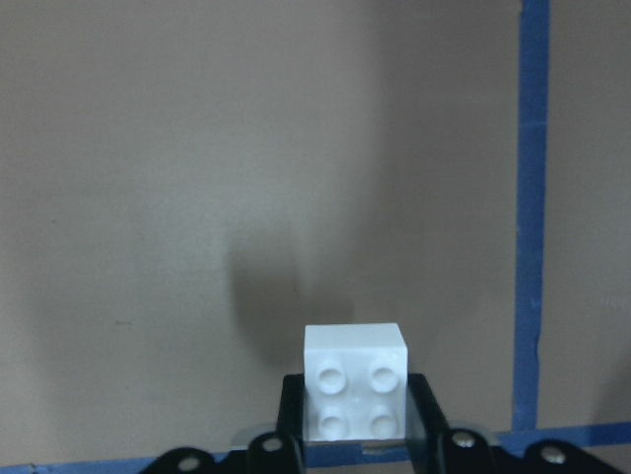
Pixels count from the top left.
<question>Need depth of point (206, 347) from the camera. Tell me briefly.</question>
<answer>That's 17.5 cm.</answer>
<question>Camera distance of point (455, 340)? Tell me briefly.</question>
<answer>17.5 cm.</answer>
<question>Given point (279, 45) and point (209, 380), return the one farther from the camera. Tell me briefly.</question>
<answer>Point (209, 380) is the farther one.</answer>
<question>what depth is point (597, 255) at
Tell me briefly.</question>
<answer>Its depth is about 16.8 cm.</answer>
